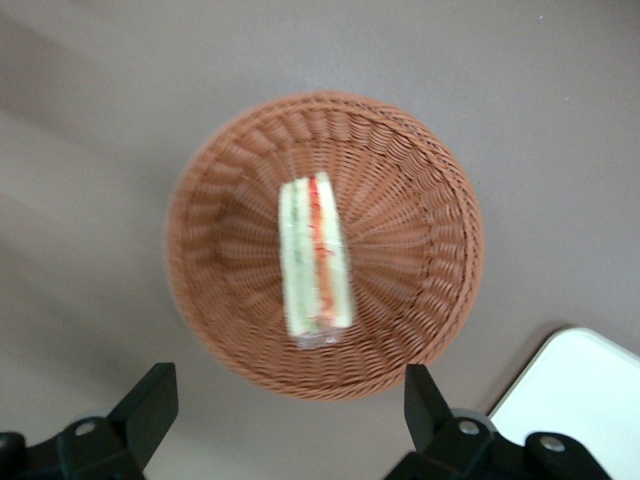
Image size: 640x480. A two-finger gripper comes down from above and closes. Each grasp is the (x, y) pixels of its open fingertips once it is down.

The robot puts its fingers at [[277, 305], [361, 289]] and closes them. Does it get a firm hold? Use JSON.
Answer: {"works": true}

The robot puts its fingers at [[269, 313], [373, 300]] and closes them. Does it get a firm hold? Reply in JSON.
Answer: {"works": true}

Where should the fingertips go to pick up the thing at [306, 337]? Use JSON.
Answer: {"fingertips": [[266, 295], [365, 266]]}

